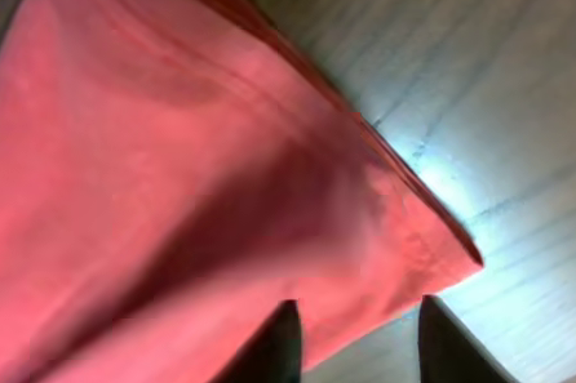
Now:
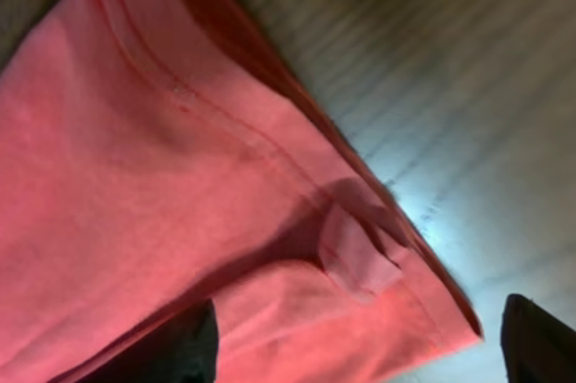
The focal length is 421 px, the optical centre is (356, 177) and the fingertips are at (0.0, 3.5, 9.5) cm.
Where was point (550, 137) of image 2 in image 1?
[533, 62]
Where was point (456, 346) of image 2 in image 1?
[459, 276]
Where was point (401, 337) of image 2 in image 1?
[405, 272]
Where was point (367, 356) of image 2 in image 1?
[376, 294]
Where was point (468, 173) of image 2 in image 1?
[455, 106]
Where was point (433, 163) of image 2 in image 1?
[419, 98]
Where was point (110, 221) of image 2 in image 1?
[117, 177]
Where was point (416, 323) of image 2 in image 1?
[417, 257]
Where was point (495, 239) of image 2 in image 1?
[488, 169]
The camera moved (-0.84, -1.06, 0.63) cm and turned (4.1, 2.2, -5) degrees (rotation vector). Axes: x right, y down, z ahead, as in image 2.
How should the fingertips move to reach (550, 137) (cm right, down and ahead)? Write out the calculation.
Same point in image 1: (533, 62)
Lens distortion: small
Without the rotation = (533, 62) rotated by (-4.1, -2.2, 5) degrees = (519, 110)
Shift in x = 519 − 550 = -31 px
Pixels from centre = 519 − 356 = 163 px
Depth = (focal length × move right − pixels from centre × move ahead) ÷ shift = (421 × (-0.84) − 163 × 0.63) ÷ (-31) = (-353.64 − 102.69) ÷ (-31) = -456.33 ÷ (-31) = 14.7 cm
Right of the camera = (x − centre x) × depth ÷ focal length = (550 − 356) × 14.7 ÷ 421 = 6.8 cm
Down from the camera = (y − centre y) × depth ÷ focal length = (137 − 177) × 14.7 ÷ 421 = -1.4 cm
Offset = (right, down, depth) − fingertips = (6.8, -1.4, 14.7) − (0.0, 3.5, 9.5) = (6.8, -4.9, 5.2) cm
Between the fingers? no
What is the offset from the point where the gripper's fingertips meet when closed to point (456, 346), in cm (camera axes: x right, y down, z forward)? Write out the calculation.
Same point in image 1: (459, 276)
Lens distortion: small
Without the rotation = (459, 276) rotated by (-4.1, -2.2, 5) degrees = (434, 315)
Shift in y = 315 − 346 = -31 px
Pixels from centre = 315 − 177 = 138 px
Depth = (focal length × move down − pixels from centre × move ahead) ÷ shift = (421 × (-1.06) − 138 × 0.63) ÷ (-31) = (-446.26 − 86.94) ÷ (-31) = -533.2 ÷ (-31) = 17.2 cm
Right of the camera = (x − centre x) × depth ÷ focal length = (456 − 356) × 17.2 ÷ 421 = 4.1 cm
Down from the camera = (y − centre y) × depth ÷ focal length = (346 − 177) × 17.2 ÷ 421 = 6.9 cm
Offset = (right, down, depth) − fingertips = (4.1, 6.9, 17.2) − (0.0, 3.5, 9.5) = (4.1, 3.4, 7.7) cm
Between the fingers? no
